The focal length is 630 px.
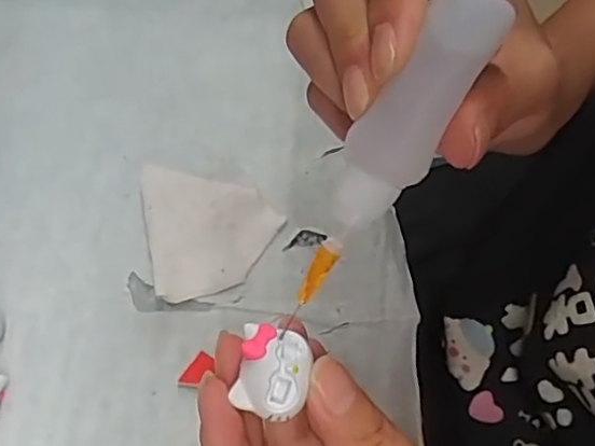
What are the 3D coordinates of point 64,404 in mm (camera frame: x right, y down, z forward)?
(-100, 78, 268)

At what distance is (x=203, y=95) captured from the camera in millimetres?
351

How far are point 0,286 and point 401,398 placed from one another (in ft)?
0.627

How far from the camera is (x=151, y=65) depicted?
1.166 ft

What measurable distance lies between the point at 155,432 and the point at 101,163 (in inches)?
5.51

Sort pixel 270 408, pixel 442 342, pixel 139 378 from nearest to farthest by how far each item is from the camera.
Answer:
1. pixel 270 408
2. pixel 139 378
3. pixel 442 342

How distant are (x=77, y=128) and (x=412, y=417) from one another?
0.732 feet

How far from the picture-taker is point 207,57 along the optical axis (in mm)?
361

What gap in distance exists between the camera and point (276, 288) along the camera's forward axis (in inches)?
11.78

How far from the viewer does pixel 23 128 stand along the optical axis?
1.091ft

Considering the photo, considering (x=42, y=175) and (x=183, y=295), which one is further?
(x=42, y=175)

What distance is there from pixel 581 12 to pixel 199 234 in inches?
9.08

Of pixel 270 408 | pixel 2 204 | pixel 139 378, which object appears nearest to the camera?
pixel 270 408

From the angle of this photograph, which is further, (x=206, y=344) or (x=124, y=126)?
(x=124, y=126)

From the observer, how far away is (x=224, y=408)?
17.5cm

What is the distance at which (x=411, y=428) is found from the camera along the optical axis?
0.275 metres

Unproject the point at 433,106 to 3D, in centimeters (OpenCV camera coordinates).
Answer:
(3.2, -2.8, 15.3)

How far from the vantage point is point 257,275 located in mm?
300

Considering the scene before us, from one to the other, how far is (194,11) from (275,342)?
0.857 feet

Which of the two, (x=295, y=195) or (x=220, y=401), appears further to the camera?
(x=295, y=195)

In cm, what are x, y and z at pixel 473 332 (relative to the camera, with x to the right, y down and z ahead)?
(9.4, 5.9, 34.5)

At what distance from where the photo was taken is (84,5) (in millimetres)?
370

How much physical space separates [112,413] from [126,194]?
10.8 cm
